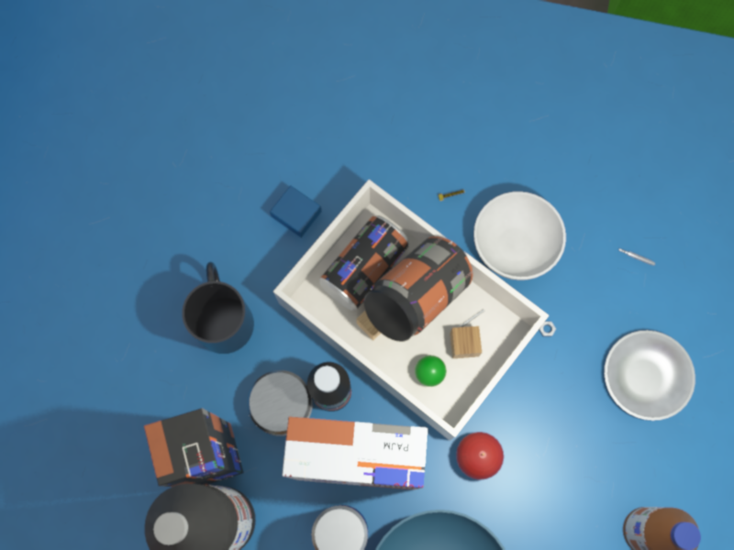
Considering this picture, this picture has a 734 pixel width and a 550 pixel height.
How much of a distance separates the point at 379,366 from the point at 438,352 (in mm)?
83

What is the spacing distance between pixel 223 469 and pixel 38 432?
321 millimetres

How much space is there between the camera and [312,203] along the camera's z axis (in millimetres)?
1239

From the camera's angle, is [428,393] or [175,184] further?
[175,184]

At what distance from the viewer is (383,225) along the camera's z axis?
46.65 inches

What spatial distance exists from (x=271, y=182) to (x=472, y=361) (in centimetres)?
38.5

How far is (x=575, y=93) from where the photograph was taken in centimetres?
130.6

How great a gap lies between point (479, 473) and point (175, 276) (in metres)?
0.50

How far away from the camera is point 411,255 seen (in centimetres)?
114.1

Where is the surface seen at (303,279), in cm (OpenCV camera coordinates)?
(-8.8, 0.6, 122.0)

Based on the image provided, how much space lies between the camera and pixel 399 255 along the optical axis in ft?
3.94

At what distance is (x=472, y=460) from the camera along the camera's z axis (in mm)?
1122

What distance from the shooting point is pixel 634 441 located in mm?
1180

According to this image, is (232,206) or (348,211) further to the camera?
(232,206)

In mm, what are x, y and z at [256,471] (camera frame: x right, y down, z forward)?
(-147, 262, 1173)

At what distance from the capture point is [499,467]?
1.13 meters

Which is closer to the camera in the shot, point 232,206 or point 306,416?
point 306,416
